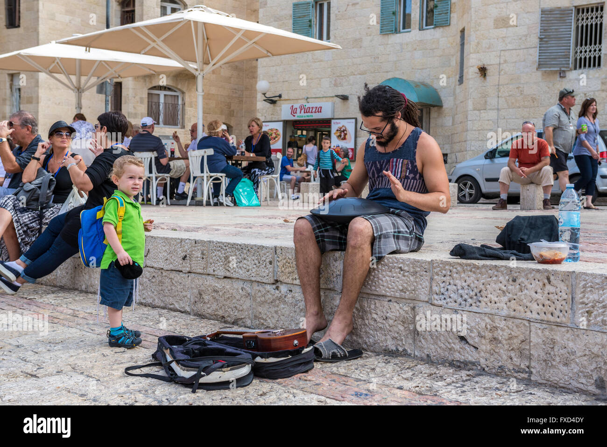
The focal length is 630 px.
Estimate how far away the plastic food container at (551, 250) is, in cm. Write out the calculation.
Endpoints: (528, 245), (569, 248)
Real size: about 19.7 cm
Apparent size = sqrt((569 - 528)^2 + (248 - 245)^2) = 41 px
Distance from the camera = focal length * real size / apparent size = 630 * 19.7 / 41 = 302.7 cm
